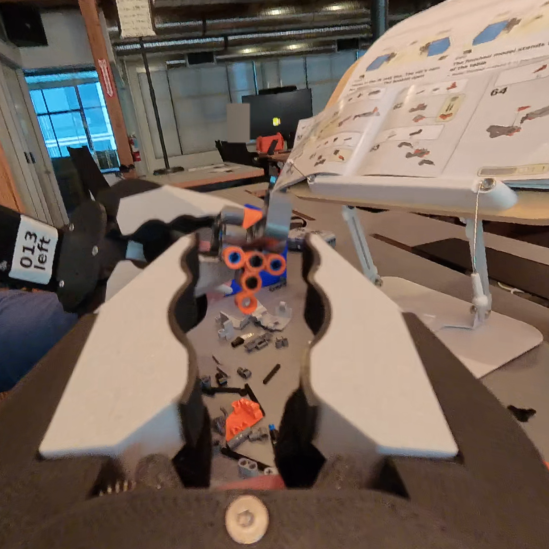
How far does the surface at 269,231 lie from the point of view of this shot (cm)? Somewhere near 12 cm.
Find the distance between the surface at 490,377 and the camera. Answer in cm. About 35 cm.
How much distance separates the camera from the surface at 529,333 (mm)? The depth is 399 mm.
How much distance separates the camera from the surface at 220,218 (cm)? About 15 cm from the camera.
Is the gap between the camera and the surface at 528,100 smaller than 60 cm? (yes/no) Yes
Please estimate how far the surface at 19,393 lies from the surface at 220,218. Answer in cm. About 10 cm.
